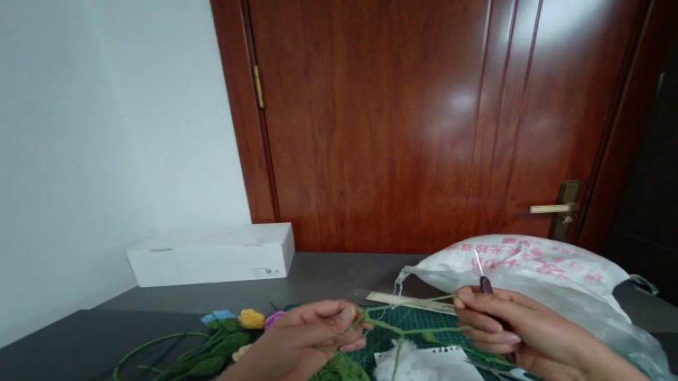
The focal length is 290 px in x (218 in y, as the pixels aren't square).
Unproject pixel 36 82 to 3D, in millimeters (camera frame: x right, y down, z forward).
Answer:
(-773, -352, 916)

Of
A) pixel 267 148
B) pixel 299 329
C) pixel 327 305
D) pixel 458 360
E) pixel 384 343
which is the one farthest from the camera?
pixel 267 148

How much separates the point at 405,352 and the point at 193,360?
0.321 metres

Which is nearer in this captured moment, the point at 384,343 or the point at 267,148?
the point at 384,343

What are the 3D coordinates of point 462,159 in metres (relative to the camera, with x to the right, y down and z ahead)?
(0.348, -0.116, 0.806)

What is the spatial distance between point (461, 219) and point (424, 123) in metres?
0.376

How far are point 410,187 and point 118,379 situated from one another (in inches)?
31.08

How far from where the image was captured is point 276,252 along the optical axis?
2.349 feet

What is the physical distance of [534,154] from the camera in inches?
30.14

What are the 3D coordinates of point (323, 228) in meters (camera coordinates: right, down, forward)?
(-0.049, 0.167, 0.929)

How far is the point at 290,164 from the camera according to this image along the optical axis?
911mm

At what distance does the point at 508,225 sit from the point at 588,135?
14.47 inches

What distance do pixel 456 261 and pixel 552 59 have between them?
2.316 ft

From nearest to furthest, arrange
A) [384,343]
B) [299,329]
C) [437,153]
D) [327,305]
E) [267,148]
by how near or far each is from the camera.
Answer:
[299,329], [327,305], [384,343], [437,153], [267,148]

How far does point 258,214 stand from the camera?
0.952 meters

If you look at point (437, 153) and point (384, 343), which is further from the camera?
point (437, 153)

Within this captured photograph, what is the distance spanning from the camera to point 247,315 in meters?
0.477

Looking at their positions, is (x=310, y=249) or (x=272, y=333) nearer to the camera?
(x=272, y=333)

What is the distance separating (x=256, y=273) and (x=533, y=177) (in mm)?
824

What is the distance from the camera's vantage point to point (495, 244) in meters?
0.495

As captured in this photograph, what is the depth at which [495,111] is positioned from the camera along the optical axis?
2.542 feet

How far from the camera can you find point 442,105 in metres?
0.798

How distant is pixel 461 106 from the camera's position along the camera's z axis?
0.789 metres
